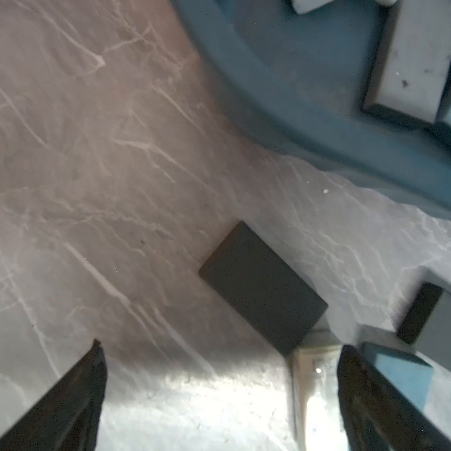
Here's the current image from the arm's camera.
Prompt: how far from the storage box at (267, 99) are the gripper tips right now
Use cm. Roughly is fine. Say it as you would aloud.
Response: Eight centimetres.

